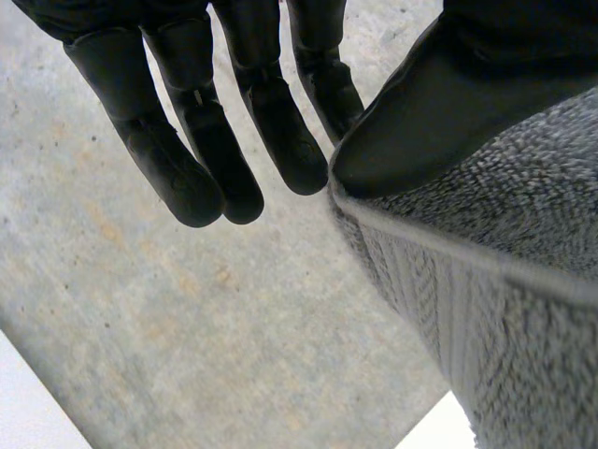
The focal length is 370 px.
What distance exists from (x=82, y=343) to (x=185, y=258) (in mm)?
211

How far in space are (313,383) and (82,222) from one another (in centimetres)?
47.9

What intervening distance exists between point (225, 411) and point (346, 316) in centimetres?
25.4

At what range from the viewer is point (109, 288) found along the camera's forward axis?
1.997 feet

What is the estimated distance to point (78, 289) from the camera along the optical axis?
0.60 m

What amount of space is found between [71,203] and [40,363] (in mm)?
263

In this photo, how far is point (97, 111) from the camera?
0.65 m

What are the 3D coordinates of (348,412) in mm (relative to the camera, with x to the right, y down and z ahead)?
(82, 314, 618)

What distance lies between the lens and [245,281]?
0.64 meters

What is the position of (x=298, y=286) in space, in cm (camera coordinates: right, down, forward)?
(-0.2, 10.3, 64.3)

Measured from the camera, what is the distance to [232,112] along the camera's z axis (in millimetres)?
681

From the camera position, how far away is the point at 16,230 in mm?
606

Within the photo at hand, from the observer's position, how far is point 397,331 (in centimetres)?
64.9

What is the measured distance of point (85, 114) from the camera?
0.65 m

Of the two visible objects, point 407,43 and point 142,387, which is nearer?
point 142,387

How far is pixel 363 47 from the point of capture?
73.1 cm

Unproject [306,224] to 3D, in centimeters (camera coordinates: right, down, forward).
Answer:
(1.3, -0.6, 66.1)

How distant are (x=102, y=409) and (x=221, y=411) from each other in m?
0.19

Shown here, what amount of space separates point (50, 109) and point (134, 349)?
1.459 ft
